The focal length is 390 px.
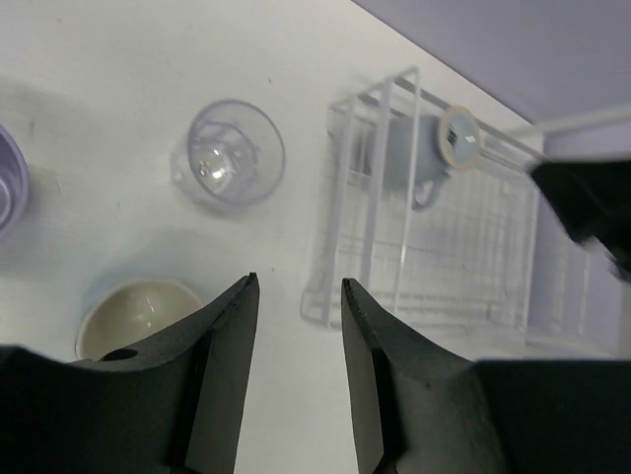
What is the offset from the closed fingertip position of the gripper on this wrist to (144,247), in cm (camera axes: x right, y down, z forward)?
(-14.8, -1.1, 20.1)

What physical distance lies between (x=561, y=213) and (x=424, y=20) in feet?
1.209

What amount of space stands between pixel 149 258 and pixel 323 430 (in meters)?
0.291

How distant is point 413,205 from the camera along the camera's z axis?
462 mm

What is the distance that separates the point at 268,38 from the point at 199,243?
0.771ft

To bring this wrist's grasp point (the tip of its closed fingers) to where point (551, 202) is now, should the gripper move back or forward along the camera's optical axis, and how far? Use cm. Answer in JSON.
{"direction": "forward", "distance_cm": 11.8}

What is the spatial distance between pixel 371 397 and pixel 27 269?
1.081 ft

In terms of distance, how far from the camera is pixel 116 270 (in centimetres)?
33.7

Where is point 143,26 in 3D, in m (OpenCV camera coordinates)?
(-0.155, -0.194, 0.347)

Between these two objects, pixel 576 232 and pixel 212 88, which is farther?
pixel 212 88

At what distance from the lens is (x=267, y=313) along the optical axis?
1.381 ft

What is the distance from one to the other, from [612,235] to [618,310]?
0.545 metres

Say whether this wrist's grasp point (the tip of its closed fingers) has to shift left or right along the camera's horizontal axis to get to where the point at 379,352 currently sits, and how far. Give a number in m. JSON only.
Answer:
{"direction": "right", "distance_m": 0.019}

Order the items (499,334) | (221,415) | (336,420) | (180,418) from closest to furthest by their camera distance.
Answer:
(180,418), (221,415), (336,420), (499,334)

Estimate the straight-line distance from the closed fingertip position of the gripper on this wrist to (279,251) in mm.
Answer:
281

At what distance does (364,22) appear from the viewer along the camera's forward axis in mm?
494

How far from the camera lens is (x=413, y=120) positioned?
0.353 metres

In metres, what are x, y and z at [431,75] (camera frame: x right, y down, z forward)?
(0.174, -0.243, 0.569)

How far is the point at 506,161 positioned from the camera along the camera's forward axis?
2.155 feet

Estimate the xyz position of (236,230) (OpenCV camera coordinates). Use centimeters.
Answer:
(-8.0, -0.9, 39.9)

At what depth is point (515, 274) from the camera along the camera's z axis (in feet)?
2.314

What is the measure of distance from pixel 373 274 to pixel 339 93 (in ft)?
0.762

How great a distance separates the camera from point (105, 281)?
33.1 cm

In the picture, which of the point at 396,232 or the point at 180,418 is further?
the point at 396,232

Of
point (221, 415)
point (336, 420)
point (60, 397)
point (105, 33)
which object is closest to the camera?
point (60, 397)

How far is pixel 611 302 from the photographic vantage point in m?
0.663

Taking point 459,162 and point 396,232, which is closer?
point 459,162
